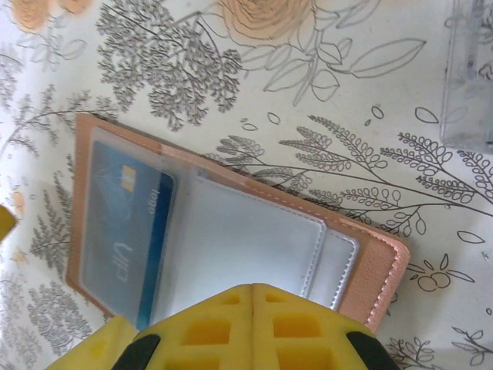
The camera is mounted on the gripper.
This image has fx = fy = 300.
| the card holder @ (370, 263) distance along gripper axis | 0.8 centimetres |
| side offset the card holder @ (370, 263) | 3.9 centimetres to the right |
